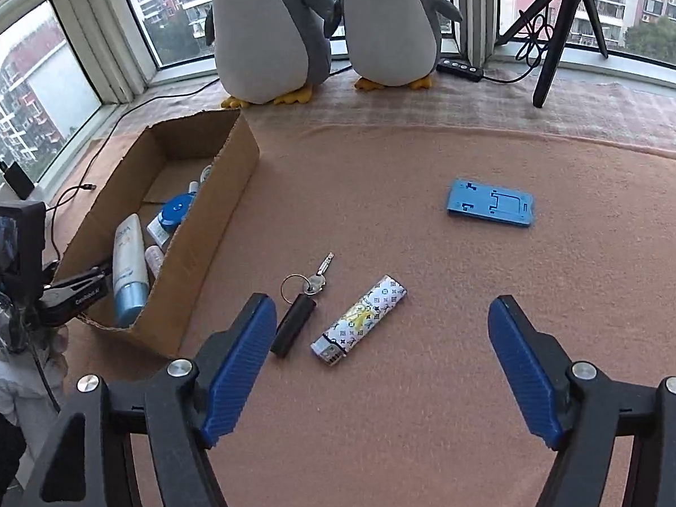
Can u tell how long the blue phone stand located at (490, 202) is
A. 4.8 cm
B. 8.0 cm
B.
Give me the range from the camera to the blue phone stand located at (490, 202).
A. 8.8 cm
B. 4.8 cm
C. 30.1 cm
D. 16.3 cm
C.
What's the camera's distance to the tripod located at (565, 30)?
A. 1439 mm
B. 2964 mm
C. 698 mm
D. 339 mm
D.
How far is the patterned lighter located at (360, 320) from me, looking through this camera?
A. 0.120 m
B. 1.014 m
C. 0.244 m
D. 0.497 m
C.
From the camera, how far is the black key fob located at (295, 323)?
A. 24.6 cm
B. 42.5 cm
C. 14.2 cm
A.
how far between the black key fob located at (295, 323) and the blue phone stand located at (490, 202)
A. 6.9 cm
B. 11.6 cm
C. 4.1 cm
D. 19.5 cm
D.
